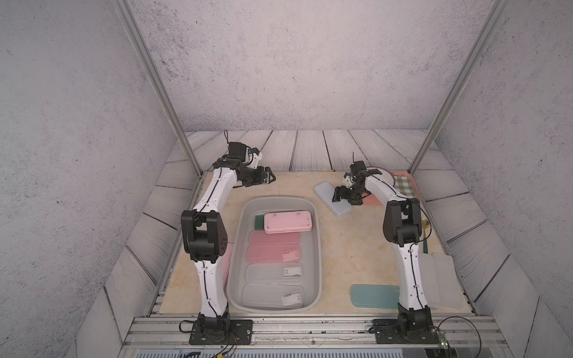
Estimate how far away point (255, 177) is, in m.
0.846
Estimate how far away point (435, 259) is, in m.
0.888
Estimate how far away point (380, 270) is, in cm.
90.0
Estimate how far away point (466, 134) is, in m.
0.875
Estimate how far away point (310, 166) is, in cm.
124.5
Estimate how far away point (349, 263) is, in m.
0.904
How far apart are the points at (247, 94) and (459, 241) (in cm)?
106.6
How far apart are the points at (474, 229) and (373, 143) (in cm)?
55.5
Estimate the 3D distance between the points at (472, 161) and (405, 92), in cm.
37.4
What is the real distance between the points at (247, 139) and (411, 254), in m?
0.849
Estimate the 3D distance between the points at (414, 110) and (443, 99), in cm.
11.5
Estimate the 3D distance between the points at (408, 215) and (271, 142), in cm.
71.2
